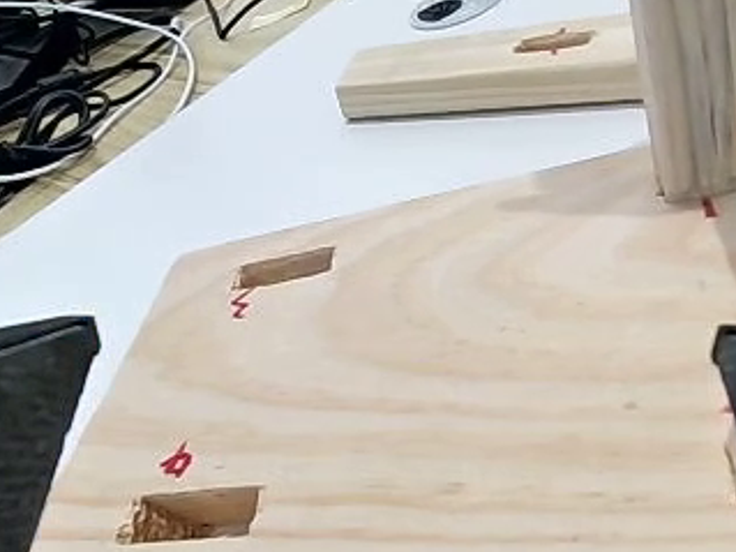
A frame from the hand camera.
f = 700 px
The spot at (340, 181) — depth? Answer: 0.317 m
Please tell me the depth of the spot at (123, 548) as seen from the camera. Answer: 0.165 m
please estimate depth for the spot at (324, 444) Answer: 0.165 m
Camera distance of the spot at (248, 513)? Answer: 0.165 m
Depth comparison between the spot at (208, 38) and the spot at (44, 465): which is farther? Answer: the spot at (208, 38)
